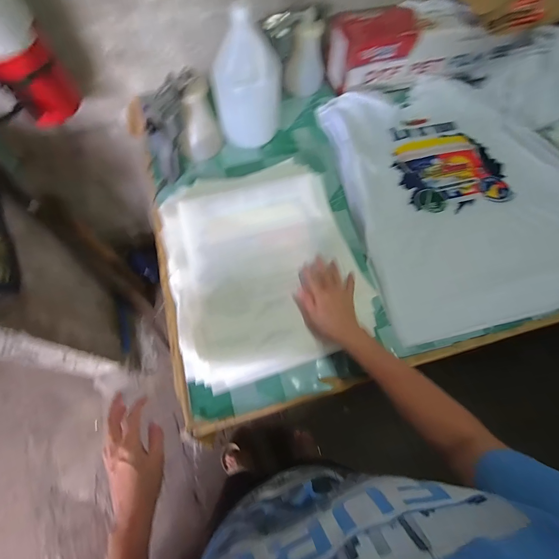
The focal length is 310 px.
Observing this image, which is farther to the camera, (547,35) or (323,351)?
(547,35)

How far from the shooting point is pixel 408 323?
90.2 cm

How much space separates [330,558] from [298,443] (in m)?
1.08

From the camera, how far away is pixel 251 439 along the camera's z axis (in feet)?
4.07

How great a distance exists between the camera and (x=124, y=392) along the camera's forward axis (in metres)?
1.28

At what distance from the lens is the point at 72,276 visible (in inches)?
43.08

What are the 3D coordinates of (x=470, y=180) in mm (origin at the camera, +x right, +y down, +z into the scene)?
(469, -242, 763)

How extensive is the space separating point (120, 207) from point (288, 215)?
32.58 inches

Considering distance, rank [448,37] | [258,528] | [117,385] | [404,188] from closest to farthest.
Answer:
[258,528], [404,188], [448,37], [117,385]

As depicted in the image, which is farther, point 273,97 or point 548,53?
point 548,53

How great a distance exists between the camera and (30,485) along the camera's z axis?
1.39m

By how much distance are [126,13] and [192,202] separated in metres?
0.48

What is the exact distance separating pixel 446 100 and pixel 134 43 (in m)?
0.89

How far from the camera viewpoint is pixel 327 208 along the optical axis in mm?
693

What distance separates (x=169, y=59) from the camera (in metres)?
0.84

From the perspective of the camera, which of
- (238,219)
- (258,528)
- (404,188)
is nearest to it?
(258,528)

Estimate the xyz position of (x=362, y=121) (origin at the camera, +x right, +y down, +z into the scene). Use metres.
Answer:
(0.216, -0.409, 0.805)

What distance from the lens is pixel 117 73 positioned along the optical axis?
830 mm

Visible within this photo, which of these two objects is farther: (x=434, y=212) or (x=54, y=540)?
(x=54, y=540)

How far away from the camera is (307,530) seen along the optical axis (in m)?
0.26

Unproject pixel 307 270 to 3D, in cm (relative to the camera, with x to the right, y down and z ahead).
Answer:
(5.4, -1.7, 60.9)

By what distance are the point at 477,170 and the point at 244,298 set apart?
0.67 m

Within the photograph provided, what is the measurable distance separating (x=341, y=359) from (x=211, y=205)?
429mm
